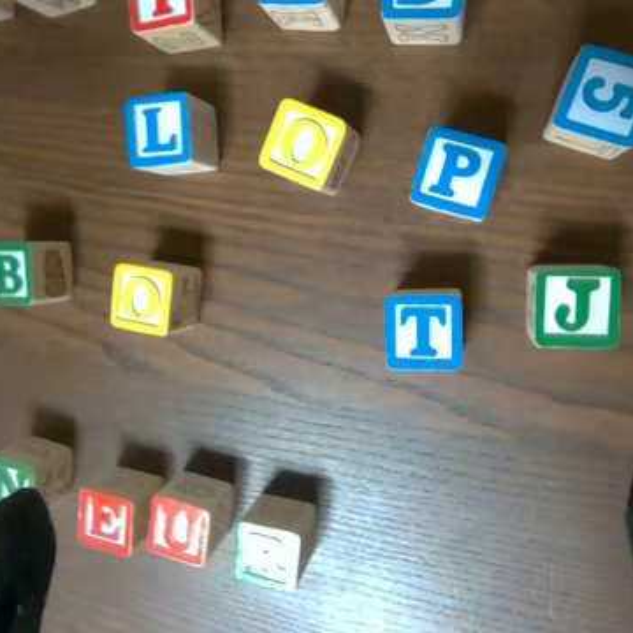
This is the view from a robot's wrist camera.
**Moving the yellow block seen at (141, 282) away from the photo's centre by pulling: which side is the puller on, right or left?**
left

**If someone who confuses left with right were asked to point at the object on the left here, which would they point at, the yellow cube seen at (310, 150) or the yellow block seen at (141, 282)?**
the yellow cube

**If I pad the canvas so the red-lettered cube seen at (192, 503) ends up centred, which side needs no padding, right or left?**
right

**Suppose the camera were aimed squarely at the yellow cube seen at (310, 150). Which way, right or left, should it pan to center the red-lettered cube seen at (192, 503)?**
left

**In a NumPy image array indexed as img[row, col] with row 0 at the top, is the row index of the yellow cube seen at (310, 150) larger than that of the yellow block seen at (141, 282)?**
no

